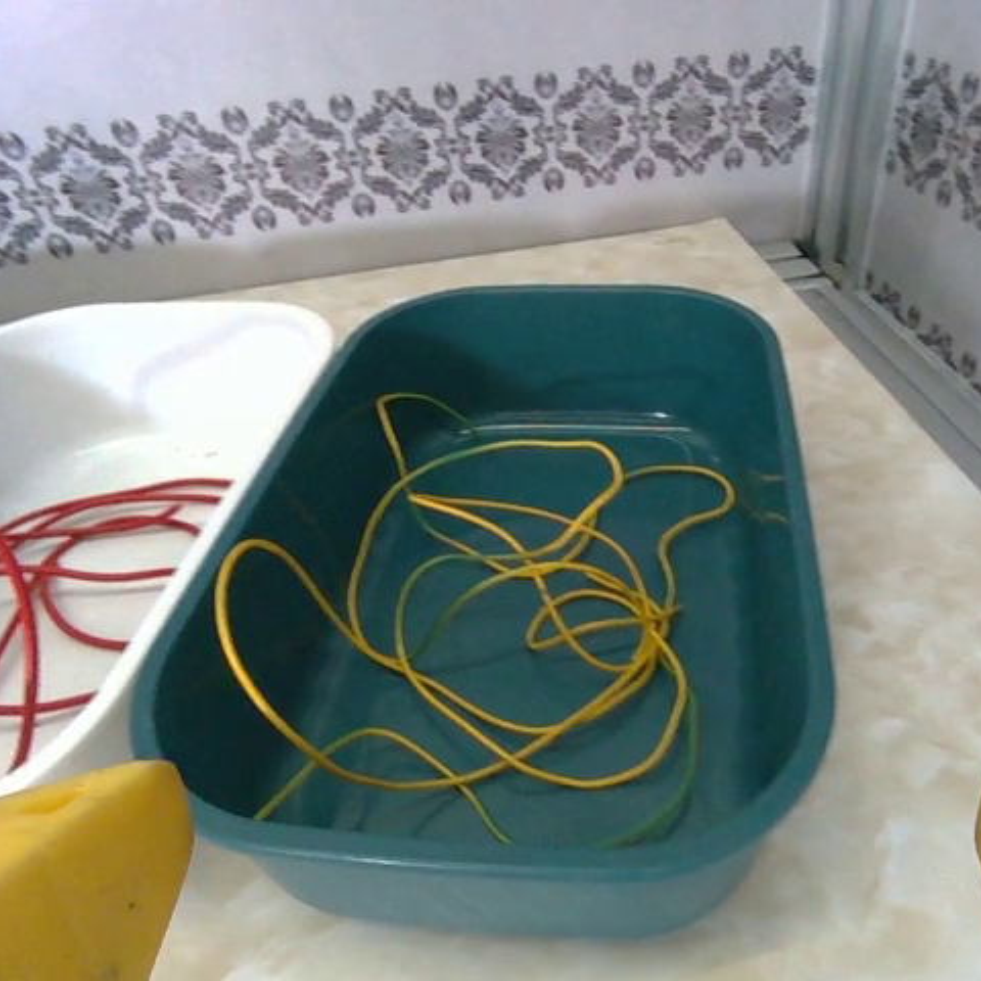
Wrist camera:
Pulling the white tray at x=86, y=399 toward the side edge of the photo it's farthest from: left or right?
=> right
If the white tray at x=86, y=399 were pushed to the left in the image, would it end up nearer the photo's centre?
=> no
